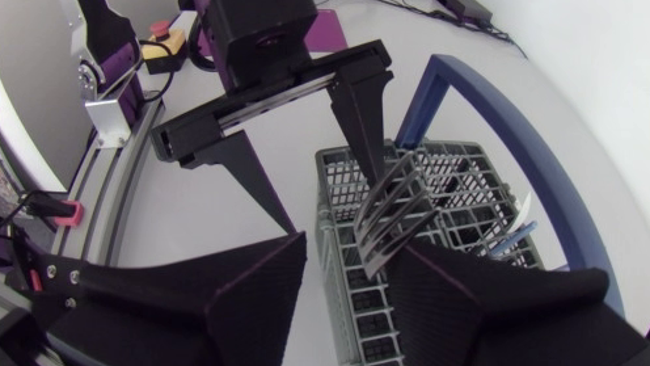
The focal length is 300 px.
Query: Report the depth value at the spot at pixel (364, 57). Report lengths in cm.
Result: About 18.4 cm
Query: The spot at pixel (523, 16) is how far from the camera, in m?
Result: About 0.659 m
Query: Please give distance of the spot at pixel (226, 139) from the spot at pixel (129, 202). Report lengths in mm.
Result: About 249 mm
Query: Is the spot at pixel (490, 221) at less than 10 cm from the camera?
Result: Nope
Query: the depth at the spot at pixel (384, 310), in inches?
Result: About 6.0 in
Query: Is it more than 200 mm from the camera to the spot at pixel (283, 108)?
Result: Yep
